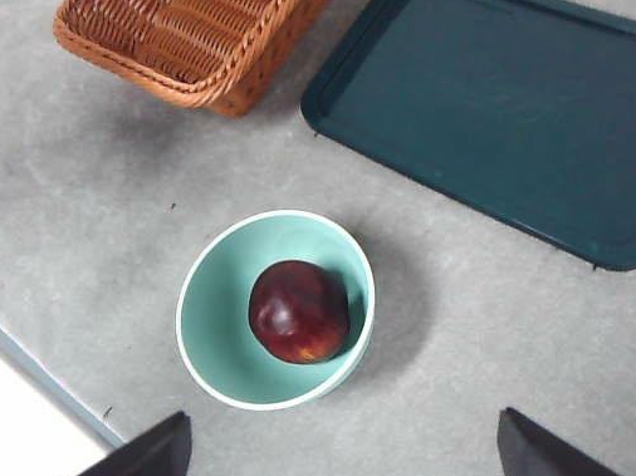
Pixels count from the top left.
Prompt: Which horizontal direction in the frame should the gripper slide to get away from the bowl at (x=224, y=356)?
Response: right

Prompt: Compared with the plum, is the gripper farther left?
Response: no

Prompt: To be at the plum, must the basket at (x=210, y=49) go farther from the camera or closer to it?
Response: closer

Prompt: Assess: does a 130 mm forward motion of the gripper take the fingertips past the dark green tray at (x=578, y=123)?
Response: no

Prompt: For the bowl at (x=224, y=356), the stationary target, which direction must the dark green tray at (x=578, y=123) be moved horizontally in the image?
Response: left

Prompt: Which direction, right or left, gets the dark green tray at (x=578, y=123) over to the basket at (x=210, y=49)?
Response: left

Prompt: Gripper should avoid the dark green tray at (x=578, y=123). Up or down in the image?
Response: down

